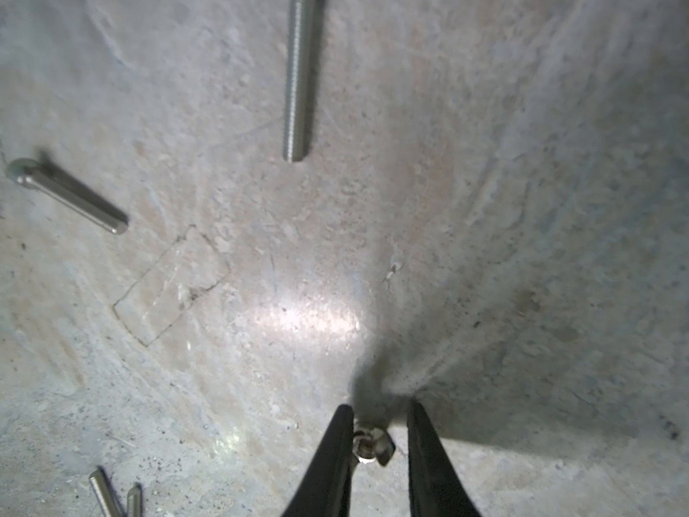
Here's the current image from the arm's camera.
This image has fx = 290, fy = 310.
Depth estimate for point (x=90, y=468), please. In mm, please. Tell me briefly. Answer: The distance between the lens and point (x=90, y=468) is 160 mm.
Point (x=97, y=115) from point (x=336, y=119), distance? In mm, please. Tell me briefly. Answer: The 3D distance between point (x=97, y=115) and point (x=336, y=119) comes to 75 mm.
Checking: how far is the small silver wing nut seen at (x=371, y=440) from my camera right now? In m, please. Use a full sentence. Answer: Relative to the camera, the small silver wing nut seen at (x=371, y=440) sits at a depth of 0.096 m.
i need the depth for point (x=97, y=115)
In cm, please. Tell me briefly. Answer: From the lens, point (x=97, y=115) is about 9.4 cm away.
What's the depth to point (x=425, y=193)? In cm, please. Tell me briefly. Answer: The z-distance from the camera to point (x=425, y=193) is 7.2 cm.
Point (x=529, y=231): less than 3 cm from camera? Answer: No.
